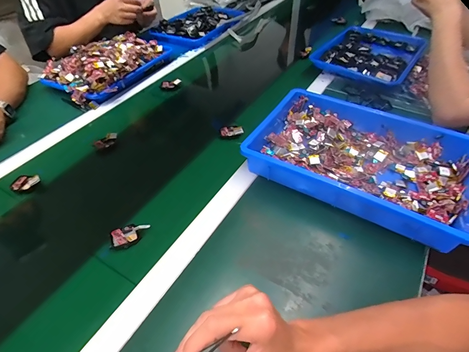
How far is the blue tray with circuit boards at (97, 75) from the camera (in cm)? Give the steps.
Opposite edges: (70, 98), (157, 41)
Physical span ~ 30.3 cm
Apparent span = sqrt((157 - 70)**2 + (98 - 41)**2) = 104 px
Focal length ~ 290 px
Distance = focal length * physical span / apparent span = 290 * 30.3 / 104 = 84.5 cm
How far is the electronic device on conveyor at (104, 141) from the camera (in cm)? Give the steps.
Opposite edges: (95, 148), (117, 134)
Physical span ~ 5.8 cm
Apparent span = sqrt((117 - 95)**2 + (148 - 134)**2) = 26 px
Distance = focal length * physical span / apparent span = 290 * 5.8 / 26 = 64.7 cm
